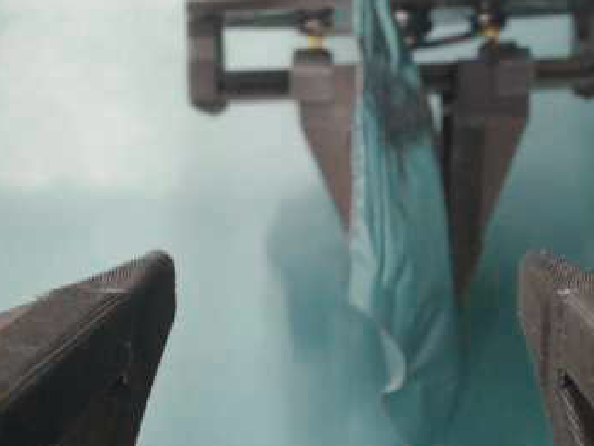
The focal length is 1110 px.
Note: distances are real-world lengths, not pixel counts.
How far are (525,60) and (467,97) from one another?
0.023 metres

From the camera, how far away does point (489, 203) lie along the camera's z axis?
0.392 m

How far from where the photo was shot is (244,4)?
1.222ft

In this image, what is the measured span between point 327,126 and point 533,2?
8.2cm

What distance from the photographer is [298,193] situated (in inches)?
17.49

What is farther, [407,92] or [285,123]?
[285,123]

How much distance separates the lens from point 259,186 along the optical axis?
0.447m

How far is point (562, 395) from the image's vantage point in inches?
5.09

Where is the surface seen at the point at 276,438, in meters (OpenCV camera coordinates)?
(-0.007, 0.078, 0.398)

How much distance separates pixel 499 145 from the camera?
0.386 metres

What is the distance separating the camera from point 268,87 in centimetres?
38.7

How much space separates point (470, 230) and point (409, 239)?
0.049 metres

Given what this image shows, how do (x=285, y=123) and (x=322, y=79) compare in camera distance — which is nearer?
(x=322, y=79)

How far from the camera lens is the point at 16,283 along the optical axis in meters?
0.433

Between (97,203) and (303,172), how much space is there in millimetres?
83

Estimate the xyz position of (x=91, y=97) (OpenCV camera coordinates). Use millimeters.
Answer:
(-86, -53, 472)

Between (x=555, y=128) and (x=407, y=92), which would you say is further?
(x=555, y=128)

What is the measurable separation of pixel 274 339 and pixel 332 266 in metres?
0.037

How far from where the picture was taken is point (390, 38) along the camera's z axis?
1.112 feet

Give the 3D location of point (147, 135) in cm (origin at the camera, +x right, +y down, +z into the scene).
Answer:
(-6.2, -3.6, 46.2)

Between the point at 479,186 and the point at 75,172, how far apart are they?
0.168 metres
